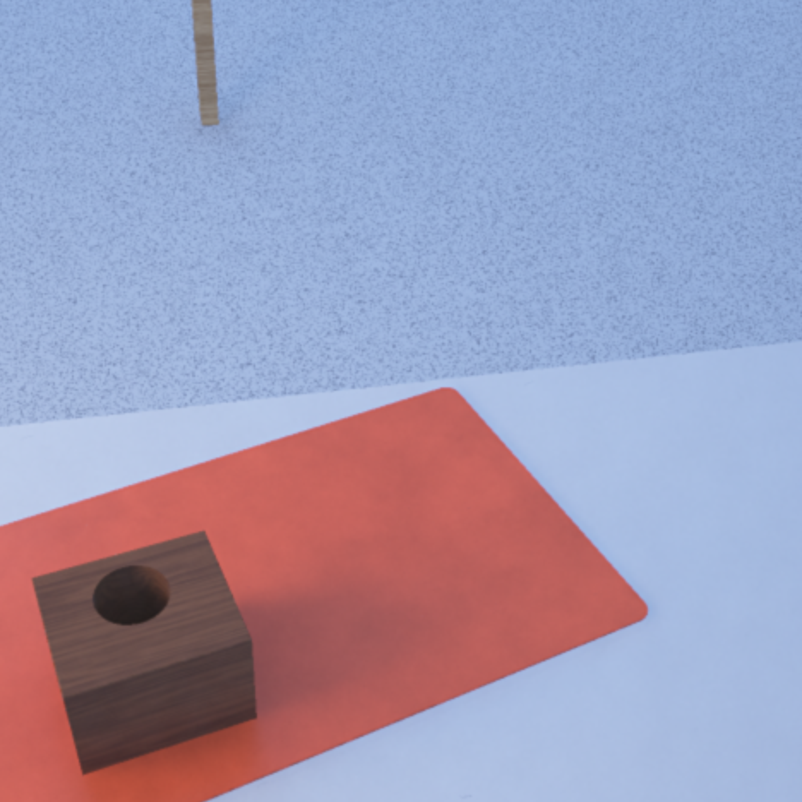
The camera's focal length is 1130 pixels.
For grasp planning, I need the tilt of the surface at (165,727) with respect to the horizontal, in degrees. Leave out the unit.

90

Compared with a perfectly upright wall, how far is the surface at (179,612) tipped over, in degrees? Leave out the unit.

90

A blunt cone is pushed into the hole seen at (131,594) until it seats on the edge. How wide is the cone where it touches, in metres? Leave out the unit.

0.04

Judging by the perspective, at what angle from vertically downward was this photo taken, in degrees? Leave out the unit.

50

